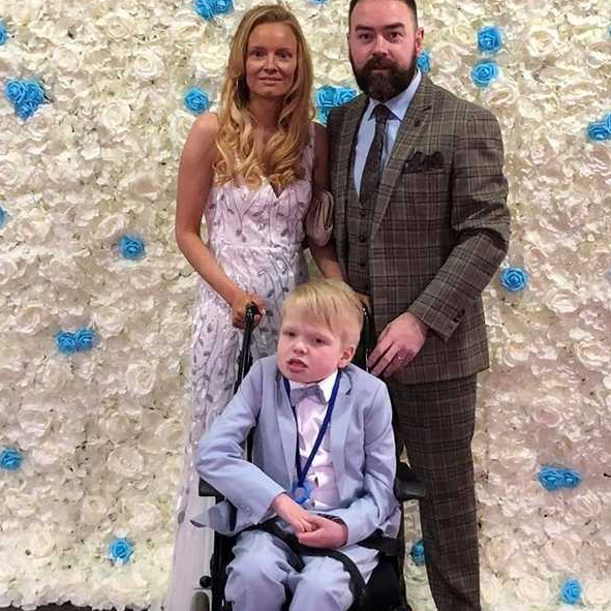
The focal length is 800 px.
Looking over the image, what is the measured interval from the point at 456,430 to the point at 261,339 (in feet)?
2.44

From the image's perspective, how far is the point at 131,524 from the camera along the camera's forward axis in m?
3.39

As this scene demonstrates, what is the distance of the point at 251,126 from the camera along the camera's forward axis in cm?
260

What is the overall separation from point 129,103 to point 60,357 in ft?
3.49

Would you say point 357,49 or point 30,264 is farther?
point 30,264

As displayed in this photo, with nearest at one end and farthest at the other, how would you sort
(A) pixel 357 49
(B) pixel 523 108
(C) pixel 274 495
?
(C) pixel 274 495 → (A) pixel 357 49 → (B) pixel 523 108

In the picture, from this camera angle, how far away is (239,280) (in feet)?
8.70

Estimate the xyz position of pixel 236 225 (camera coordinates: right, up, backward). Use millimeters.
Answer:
(-228, 262, -2648)

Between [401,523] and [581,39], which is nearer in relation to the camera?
[401,523]

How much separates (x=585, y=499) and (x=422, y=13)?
2031 mm

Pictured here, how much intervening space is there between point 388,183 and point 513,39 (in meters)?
0.93

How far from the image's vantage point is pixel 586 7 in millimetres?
2944

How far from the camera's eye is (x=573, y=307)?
3090 mm

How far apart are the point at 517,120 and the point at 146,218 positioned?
1489 millimetres

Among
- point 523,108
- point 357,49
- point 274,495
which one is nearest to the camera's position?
point 274,495

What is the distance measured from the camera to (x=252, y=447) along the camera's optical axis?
91.1 inches

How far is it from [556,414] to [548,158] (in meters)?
1.00

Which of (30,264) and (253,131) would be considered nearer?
(253,131)

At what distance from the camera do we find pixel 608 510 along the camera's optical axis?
3239 millimetres

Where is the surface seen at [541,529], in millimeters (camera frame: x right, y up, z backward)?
(975, -928, -3279)

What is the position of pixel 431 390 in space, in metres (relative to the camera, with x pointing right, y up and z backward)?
(0.43, -0.29, -2.70)

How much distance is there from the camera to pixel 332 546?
6.76 ft

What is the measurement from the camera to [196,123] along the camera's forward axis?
262cm
